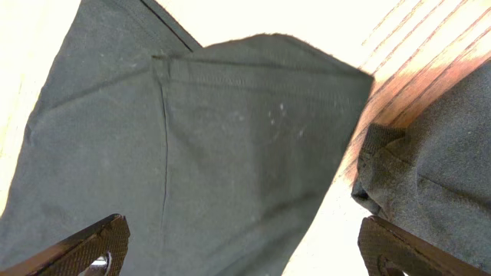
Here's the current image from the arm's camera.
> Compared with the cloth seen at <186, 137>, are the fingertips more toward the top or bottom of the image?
bottom
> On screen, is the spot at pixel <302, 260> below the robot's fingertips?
yes
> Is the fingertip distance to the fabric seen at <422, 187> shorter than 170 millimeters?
yes
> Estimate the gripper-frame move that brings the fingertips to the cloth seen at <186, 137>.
left 5.2 centimeters, down 2.3 centimeters, forward 13.3 centimeters
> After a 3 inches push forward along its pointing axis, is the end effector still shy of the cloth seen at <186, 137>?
yes
